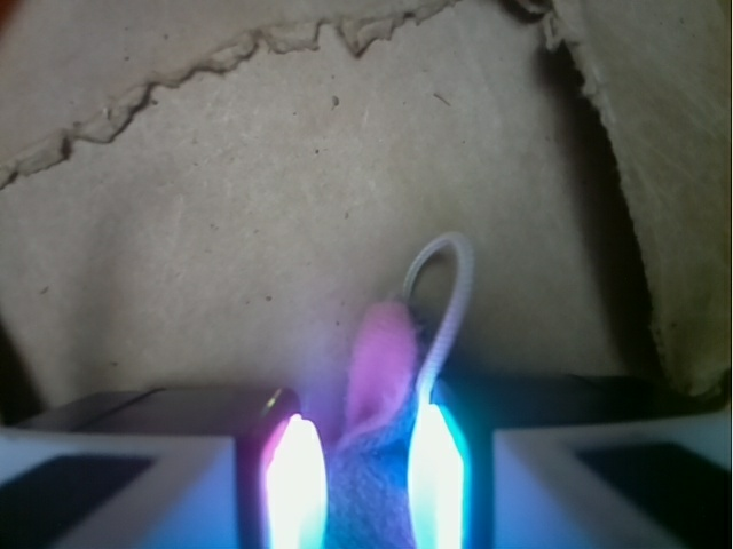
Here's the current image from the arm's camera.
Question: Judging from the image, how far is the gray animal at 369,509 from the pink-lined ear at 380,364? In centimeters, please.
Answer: approximately 2.7 cm

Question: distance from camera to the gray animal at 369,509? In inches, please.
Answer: approximately 2.7 in

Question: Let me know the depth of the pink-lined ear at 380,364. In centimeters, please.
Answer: approximately 6.9 cm

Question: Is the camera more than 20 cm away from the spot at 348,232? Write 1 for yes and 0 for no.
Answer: 0

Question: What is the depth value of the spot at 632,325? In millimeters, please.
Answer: approximately 72 mm

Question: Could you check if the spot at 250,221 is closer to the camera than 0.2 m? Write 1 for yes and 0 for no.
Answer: 1

